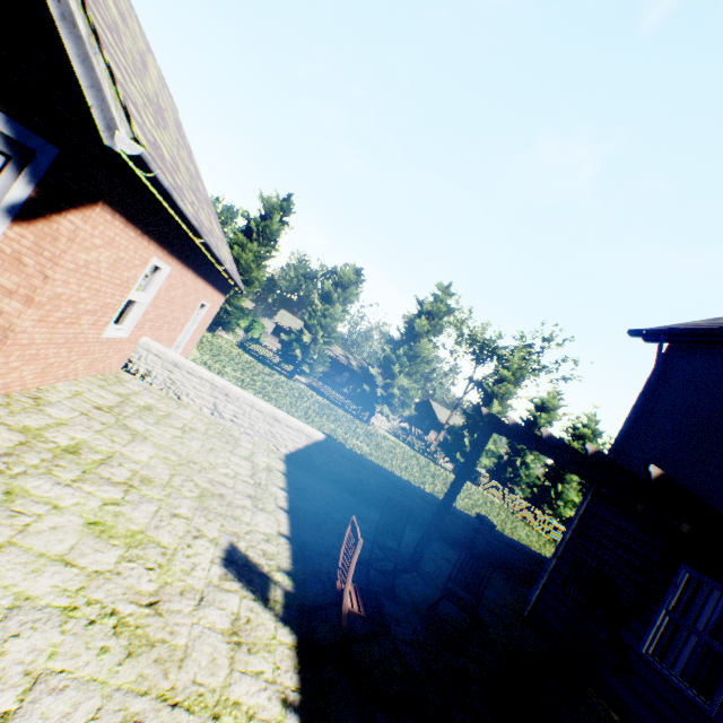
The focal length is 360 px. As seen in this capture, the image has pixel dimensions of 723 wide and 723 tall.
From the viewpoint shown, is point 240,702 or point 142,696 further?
point 240,702

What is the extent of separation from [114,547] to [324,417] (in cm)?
1564

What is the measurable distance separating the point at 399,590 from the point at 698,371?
7280 millimetres

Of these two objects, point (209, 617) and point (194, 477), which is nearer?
point (209, 617)

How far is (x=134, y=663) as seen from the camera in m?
2.39

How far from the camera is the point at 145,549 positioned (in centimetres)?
337

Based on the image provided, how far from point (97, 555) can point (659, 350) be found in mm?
10263

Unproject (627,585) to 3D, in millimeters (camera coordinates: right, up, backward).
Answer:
(4715, -3974, -6406)

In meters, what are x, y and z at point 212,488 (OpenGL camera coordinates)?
(-2.13, -1.82, -5.17)

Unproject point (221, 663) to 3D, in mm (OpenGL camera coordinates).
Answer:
(-1056, -2287, -2736)

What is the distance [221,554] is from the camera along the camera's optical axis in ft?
12.9

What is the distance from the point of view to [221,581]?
355cm

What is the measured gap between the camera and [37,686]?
2.00 metres

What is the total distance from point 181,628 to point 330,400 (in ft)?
94.5

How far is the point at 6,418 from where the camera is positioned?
13.2 ft

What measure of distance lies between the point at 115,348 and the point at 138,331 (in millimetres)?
689

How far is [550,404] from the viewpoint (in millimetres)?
35031

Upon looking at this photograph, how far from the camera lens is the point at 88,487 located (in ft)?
12.2

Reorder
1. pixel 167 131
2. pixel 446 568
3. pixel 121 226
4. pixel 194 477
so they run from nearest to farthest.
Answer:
pixel 121 226 < pixel 194 477 < pixel 167 131 < pixel 446 568

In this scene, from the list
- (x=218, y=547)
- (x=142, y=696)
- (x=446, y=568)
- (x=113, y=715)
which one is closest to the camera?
(x=113, y=715)

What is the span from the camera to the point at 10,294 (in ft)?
12.9

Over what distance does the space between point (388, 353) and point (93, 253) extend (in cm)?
2573

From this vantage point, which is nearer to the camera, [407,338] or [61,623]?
[61,623]
